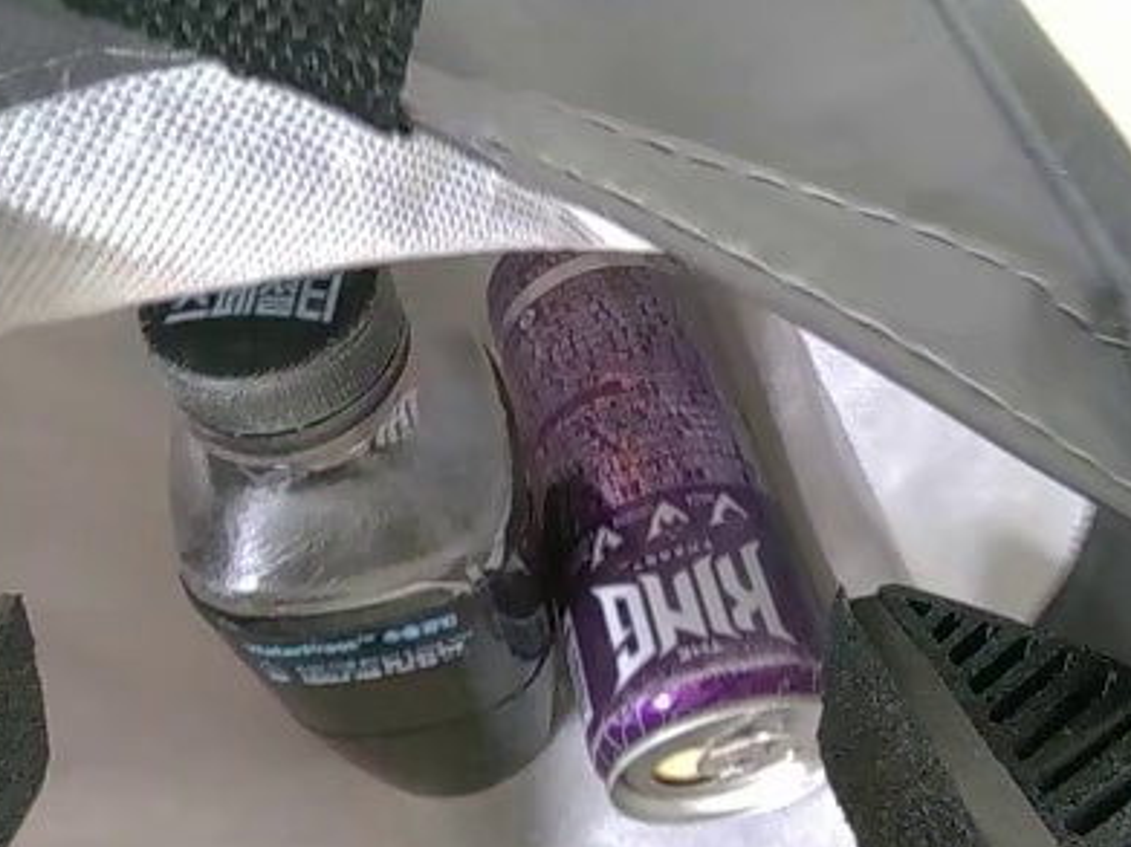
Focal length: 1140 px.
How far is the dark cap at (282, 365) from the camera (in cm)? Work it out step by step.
True span ≈ 3.9 cm
Edge pixels: (176, 385), (406, 343)
Apparent span = √((406 − 176)² + (385 − 343)²) = 234 px
Depth = focal length × true span ÷ apparent span = 1140 × 3.9 ÷ 234 = 19.0 cm
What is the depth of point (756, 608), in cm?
23.3
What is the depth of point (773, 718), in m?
0.229
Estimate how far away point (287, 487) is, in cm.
20.3
